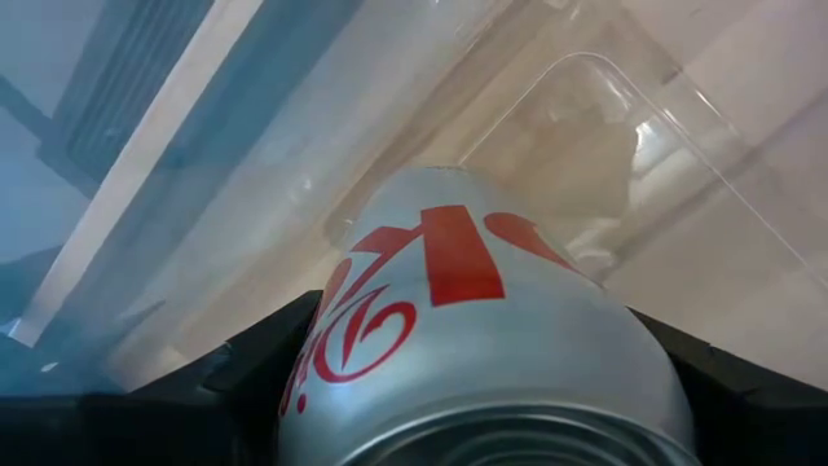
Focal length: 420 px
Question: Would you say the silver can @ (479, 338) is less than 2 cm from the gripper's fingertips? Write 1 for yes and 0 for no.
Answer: 0

